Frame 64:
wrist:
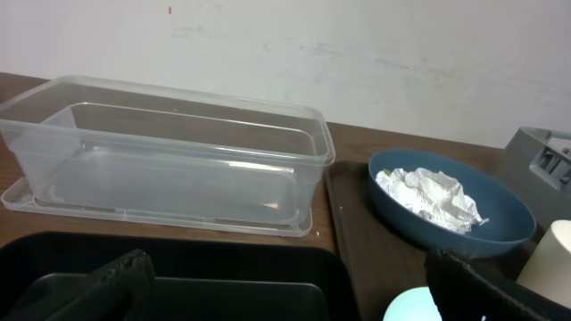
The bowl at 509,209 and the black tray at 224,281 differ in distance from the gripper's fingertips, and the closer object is the black tray.
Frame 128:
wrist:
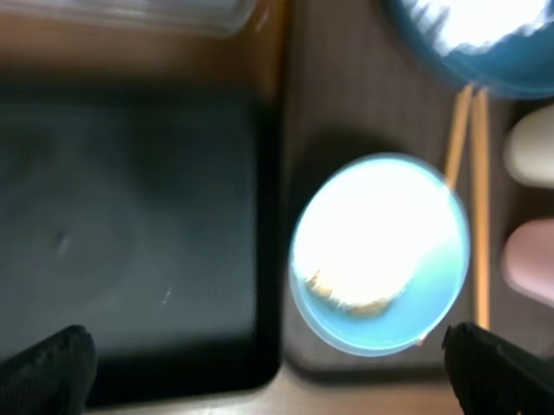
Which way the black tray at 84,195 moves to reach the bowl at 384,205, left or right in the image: right.
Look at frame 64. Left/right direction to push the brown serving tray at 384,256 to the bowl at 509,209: right.
